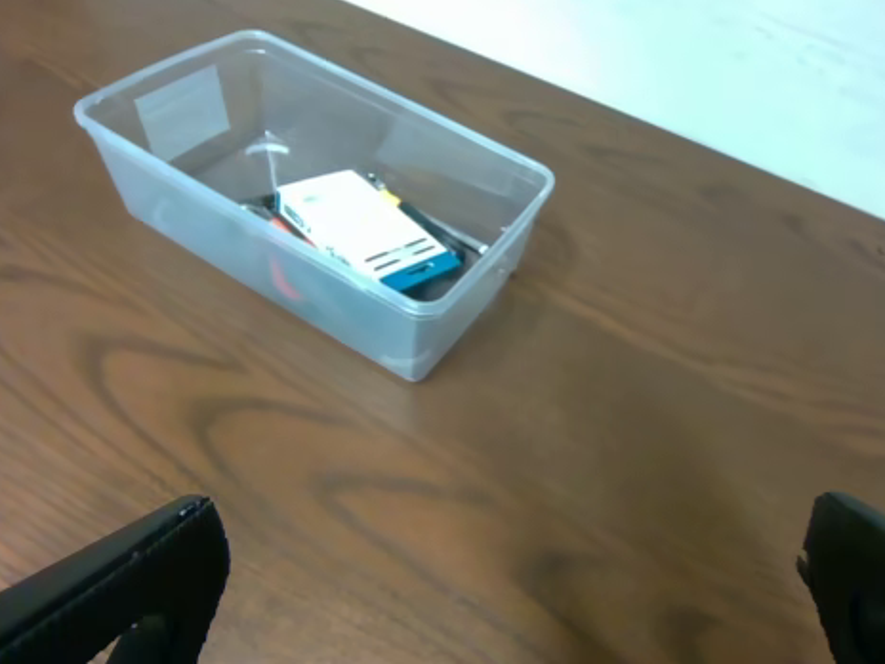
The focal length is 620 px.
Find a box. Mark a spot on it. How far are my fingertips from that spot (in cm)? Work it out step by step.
Where the fingertips would meet: at (502, 545), depth ≈ 9.5 cm
Box: at (245, 119), depth ≈ 56.1 cm
Forward = object depth − fingertip depth = 56.1 − 9.5 = 46.6 cm
Right of the fingertips ≈ -23.5 cm
Down from the fingertips ≈ -21.6 cm
Total distance = √(forward² + right² + down²) = √(46.6² + (-23.5)² + (-21.6)²) = 56.5 cm
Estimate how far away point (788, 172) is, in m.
0.70
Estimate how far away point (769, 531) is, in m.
0.42
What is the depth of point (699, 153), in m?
0.71
